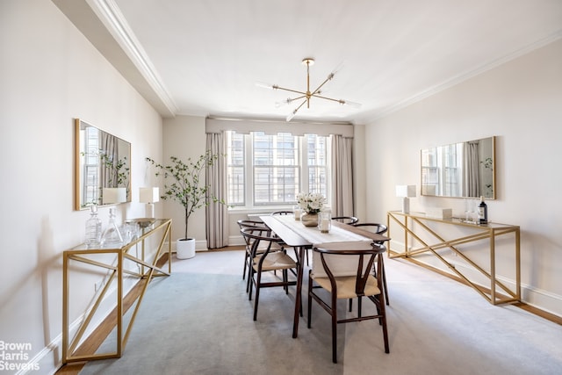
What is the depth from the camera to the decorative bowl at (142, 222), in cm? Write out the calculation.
Opposite edges: (125, 222), (155, 222)
Actual size across the view ≈ 35.9 cm
Size in pixels = 155 − 125 = 30 px
Focal length ≈ 270 px
Distance from the camera = focal length × actual size ÷ size in pixels = 270 × 35.9 ÷ 30 = 323.1 cm
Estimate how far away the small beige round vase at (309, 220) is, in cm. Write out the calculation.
Opposite edges: (300, 219), (318, 219)
Actual size across the view ≈ 20.0 cm
Size in pixels = 318 − 300 = 18 px
Distance from the camera = focal length × actual size ÷ size in pixels = 270 × 20.0 ÷ 18 = 300.0 cm
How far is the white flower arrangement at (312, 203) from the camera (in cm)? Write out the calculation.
Opposite edges: (296, 201), (326, 201)
Actual size across the view ≈ 33.9 cm
Size in pixels = 326 − 296 = 30 px
Distance from the camera = focal length × actual size ÷ size in pixels = 270 × 33.9 ÷ 30 = 305.1 cm
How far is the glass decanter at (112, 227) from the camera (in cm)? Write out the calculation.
Opposite edges: (112, 206), (112, 246)
Actual size across the view ≈ 32.1 cm
Size in pixels = 246 − 206 = 40 px
Distance from the camera = focal length × actual size ÷ size in pixels = 270 × 32.1 ÷ 40 = 216.7 cm
